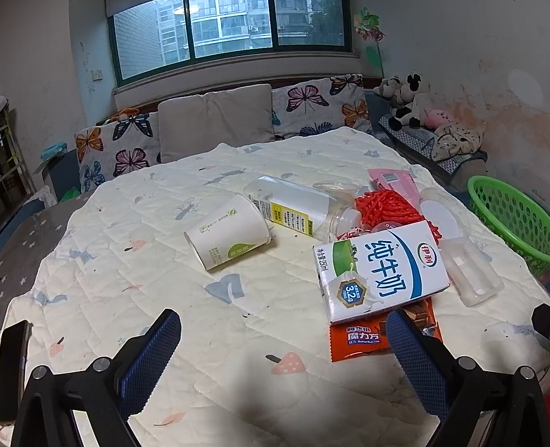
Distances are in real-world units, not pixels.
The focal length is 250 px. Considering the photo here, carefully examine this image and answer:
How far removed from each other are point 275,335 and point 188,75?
2018 mm

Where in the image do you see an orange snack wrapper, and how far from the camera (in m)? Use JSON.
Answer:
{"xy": [358, 341], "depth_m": 0.190}

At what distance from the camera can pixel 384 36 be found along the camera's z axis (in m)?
1.167

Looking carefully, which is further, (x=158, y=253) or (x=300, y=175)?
(x=300, y=175)

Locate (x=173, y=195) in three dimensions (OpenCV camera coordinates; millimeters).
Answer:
(-200, -58, 470)

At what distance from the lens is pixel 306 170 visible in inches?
19.31

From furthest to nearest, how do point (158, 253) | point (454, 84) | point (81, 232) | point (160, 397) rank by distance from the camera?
point (454, 84), point (81, 232), point (158, 253), point (160, 397)

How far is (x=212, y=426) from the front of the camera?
147 millimetres

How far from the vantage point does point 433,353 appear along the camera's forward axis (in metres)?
0.067

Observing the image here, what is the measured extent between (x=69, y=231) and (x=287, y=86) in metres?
1.181

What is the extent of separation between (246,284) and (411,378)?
0.706 ft

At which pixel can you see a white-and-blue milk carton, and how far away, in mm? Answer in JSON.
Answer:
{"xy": [381, 273], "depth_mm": 185}

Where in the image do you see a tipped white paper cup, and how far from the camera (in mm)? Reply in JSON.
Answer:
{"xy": [230, 237], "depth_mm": 276}

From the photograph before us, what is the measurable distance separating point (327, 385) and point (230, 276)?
0.161 metres

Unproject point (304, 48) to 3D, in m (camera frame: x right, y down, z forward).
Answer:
(0.237, -1.499, 1.782)

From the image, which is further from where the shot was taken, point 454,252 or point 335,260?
point 454,252

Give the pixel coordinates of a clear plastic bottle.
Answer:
(294, 206)

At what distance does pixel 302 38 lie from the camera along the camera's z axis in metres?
1.753

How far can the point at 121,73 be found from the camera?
159.3 centimetres

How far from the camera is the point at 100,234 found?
1.290ft

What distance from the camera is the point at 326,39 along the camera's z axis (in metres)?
1.781
